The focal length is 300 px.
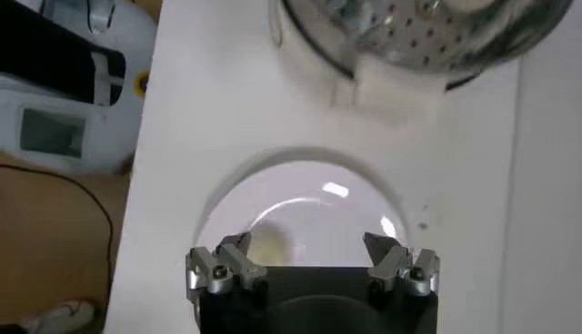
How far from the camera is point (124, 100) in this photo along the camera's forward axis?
2.928ft

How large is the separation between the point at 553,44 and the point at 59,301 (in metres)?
1.60

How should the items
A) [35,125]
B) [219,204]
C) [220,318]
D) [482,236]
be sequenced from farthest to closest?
[35,125] → [482,236] → [219,204] → [220,318]

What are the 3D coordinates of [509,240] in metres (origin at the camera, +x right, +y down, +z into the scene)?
(0.358, 0.121, 0.491)

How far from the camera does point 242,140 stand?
439 mm

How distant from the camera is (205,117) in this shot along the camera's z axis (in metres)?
0.43

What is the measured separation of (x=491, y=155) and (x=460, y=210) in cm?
10.8

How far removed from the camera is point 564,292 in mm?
404

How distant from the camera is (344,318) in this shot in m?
0.12

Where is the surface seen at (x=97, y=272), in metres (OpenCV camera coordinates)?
(-0.749, 0.398, 1.124)

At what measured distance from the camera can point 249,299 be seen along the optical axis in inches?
5.47

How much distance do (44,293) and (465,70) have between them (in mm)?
1471

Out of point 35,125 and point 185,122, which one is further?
point 35,125

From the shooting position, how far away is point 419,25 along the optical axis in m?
0.33

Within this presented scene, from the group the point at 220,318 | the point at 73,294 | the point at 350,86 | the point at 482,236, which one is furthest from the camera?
the point at 73,294

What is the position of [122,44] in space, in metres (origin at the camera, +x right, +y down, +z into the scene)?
(-0.522, -0.378, 0.896)

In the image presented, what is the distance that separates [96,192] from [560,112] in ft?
4.30

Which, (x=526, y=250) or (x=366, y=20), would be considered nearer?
(x=366, y=20)

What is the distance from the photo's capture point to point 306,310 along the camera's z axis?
0.13 meters

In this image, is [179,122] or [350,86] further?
[179,122]

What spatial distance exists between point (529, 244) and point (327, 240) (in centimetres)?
32.2

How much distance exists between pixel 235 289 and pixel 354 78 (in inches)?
8.99

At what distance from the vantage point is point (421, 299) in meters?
0.14
